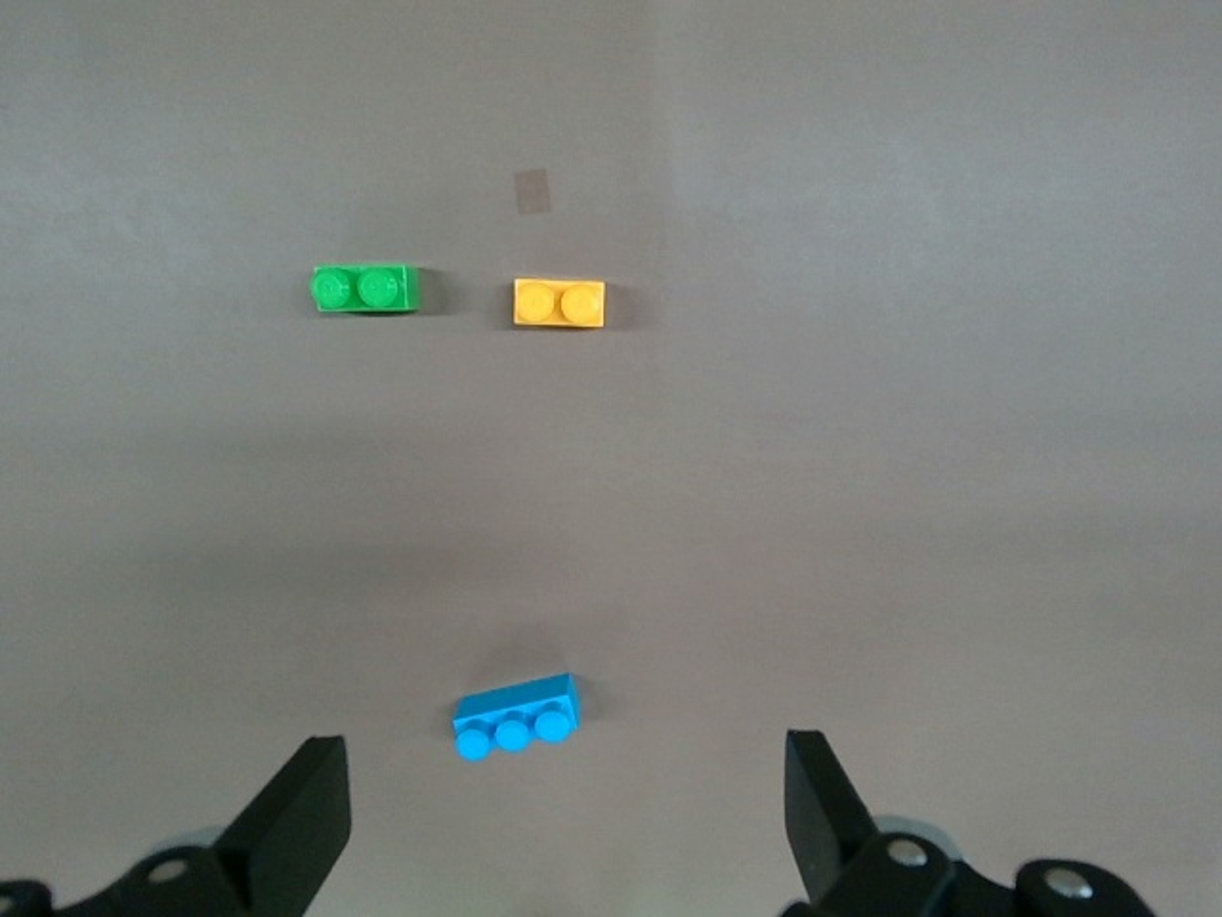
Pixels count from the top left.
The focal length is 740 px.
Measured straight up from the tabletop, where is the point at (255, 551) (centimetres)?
about 0.0cm
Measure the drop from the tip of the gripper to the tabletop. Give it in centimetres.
about 41.8cm
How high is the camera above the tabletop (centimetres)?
about 56.5cm
